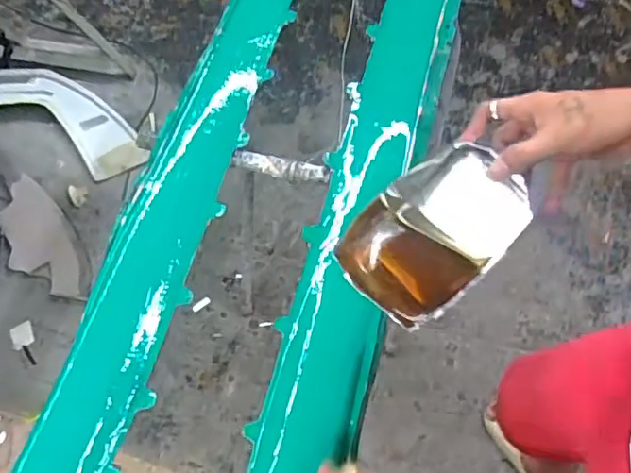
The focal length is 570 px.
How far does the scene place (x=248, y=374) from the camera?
57.56 inches

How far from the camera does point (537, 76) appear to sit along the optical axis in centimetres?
180.2

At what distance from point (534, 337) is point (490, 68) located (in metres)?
0.884

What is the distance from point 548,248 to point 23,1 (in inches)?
78.47

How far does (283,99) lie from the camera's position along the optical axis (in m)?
1.807

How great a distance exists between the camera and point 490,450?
1351 mm

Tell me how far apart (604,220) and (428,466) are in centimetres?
83.2

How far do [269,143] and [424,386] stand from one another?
33.10 inches

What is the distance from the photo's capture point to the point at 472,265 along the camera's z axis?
587 mm

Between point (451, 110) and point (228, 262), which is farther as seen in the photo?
point (451, 110)

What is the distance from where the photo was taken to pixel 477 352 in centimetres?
142.6

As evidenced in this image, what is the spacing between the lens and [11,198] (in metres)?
1.709

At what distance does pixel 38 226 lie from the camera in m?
1.661

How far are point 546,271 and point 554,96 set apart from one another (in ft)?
3.802

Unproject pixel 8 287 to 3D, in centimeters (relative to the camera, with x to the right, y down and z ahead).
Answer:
(-85.7, 14.3, 158.6)

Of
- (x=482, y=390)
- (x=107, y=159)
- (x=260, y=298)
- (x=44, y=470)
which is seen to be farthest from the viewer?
(x=107, y=159)

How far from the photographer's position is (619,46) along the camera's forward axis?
1.843m

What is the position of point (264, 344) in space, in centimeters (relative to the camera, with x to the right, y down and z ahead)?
(-13.2, 28.0, 149.1)

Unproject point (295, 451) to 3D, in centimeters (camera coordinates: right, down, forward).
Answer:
(-2.3, 24.5, 65.2)

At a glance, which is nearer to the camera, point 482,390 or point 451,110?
point 482,390

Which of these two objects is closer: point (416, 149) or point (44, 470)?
point (44, 470)

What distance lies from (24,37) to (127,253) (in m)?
1.456

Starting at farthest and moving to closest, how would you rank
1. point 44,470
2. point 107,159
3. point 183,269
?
point 107,159, point 183,269, point 44,470
